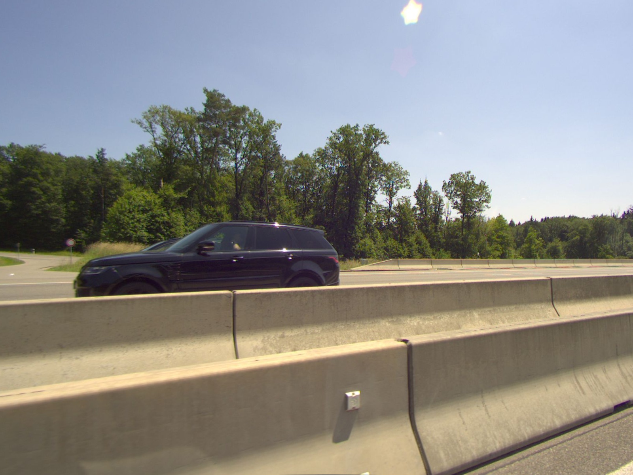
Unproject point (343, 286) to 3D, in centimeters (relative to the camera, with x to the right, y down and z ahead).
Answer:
(35, 61, 503)

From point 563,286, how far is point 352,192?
51147 mm

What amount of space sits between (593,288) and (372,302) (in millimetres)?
5706

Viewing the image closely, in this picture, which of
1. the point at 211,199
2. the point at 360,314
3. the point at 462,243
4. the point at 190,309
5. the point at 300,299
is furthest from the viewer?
the point at 462,243

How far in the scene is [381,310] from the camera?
529cm

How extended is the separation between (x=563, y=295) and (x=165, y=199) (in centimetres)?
4325

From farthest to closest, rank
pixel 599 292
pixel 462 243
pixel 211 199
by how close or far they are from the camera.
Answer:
pixel 462 243, pixel 211 199, pixel 599 292

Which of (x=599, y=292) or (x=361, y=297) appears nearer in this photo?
(x=361, y=297)

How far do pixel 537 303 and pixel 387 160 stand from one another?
70986 millimetres

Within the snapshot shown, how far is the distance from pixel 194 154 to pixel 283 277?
46.1 metres

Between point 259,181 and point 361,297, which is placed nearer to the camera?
point 361,297

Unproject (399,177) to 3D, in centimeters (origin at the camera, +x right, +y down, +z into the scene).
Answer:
(1673, -1158, 7787)

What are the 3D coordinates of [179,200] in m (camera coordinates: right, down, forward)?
(-17.23, -4.44, 49.60)

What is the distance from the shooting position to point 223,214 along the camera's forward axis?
47283mm

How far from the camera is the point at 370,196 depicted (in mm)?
73094

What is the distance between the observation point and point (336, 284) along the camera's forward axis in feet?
16.5

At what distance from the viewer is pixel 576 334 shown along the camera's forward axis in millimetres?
3492

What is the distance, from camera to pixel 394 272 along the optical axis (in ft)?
29.3

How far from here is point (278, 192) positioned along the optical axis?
59992 millimetres

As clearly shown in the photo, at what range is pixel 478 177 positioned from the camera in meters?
76.3

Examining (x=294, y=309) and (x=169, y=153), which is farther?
(x=169, y=153)

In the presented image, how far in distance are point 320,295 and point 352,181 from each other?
54761mm

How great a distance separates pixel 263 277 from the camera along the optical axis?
7.25 meters
